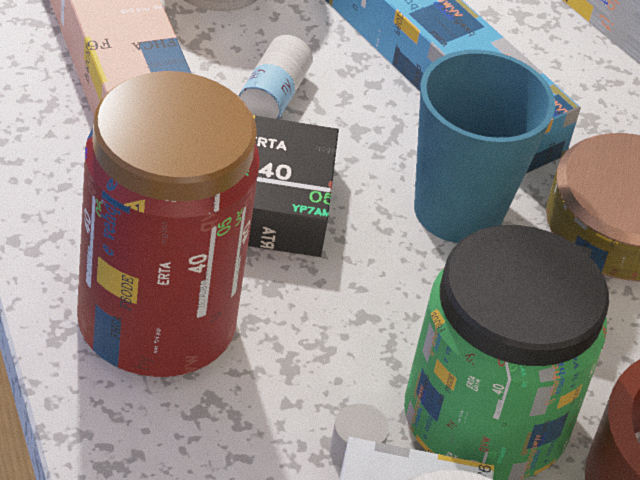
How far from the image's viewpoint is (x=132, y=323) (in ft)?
2.888

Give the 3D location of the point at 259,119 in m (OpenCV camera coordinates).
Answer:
(-0.032, -0.064, 1.007)

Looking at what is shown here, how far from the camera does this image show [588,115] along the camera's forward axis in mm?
1086

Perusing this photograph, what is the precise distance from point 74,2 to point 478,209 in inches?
10.02

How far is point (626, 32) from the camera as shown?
112.1 cm

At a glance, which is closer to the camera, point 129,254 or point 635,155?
point 129,254

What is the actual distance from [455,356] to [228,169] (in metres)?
0.132

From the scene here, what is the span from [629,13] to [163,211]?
40.0cm

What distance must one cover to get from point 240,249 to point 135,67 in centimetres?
18.0

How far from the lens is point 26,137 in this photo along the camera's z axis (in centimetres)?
101.6

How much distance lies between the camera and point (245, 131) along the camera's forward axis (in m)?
0.841

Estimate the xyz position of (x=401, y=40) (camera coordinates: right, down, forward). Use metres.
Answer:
(0.047, -0.114, 1.077)

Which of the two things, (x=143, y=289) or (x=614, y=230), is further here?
(x=614, y=230)

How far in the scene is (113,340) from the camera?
89.5 centimetres

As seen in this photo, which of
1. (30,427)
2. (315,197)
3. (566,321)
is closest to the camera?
(566,321)

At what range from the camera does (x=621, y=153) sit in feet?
3.328

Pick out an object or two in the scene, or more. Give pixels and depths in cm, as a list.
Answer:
- cup [467,163]: 94.9 cm
- jar [165,222]: 82.9 cm

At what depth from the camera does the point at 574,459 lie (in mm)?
911
